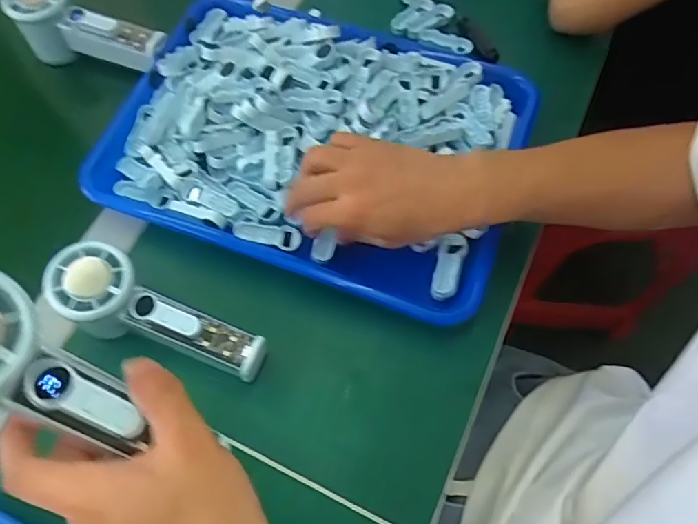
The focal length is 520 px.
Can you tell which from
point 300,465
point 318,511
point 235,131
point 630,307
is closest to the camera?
point 318,511

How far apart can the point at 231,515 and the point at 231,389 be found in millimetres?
191

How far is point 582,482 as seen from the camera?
14.34 inches

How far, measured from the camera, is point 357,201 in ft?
1.144

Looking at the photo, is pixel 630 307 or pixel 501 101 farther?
pixel 630 307

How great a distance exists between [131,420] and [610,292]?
100.9 cm

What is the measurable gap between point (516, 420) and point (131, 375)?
1.089 feet

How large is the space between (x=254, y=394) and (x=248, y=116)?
0.223 metres

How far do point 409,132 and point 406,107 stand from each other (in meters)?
0.026

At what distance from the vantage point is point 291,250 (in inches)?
16.14

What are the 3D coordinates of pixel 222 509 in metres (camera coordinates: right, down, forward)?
(-0.052, 0.101, 0.203)

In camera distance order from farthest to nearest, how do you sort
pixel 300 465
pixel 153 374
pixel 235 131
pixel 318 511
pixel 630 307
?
1. pixel 630 307
2. pixel 235 131
3. pixel 300 465
4. pixel 318 511
5. pixel 153 374

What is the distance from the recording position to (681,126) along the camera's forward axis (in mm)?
377

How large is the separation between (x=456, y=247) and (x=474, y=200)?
0.212 feet

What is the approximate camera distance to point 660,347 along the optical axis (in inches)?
41.20

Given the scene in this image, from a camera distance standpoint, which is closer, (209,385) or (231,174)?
(209,385)

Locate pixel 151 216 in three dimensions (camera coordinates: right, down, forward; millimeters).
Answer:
(-155, -36, 394)

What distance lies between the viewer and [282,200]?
0.422m

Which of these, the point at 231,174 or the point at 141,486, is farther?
the point at 231,174

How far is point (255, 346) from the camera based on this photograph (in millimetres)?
349

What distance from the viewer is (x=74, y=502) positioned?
19.8 centimetres

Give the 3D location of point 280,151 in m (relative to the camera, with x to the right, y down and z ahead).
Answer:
(-0.056, -0.088, 0.414)

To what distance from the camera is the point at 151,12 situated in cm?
112.2
